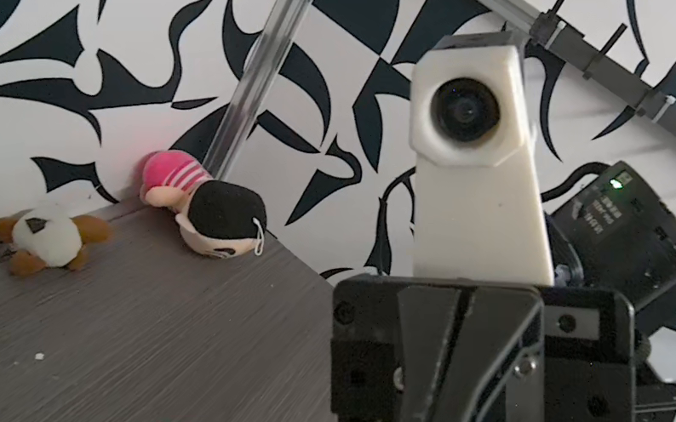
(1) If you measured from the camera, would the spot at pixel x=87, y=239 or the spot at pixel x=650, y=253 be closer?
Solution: The spot at pixel x=650, y=253.
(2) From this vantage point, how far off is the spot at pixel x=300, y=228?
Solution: About 94.3 cm.
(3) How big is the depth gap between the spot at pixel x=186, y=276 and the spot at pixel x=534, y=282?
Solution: About 52.7 cm.
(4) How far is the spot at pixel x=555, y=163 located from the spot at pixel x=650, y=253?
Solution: About 55.9 cm.
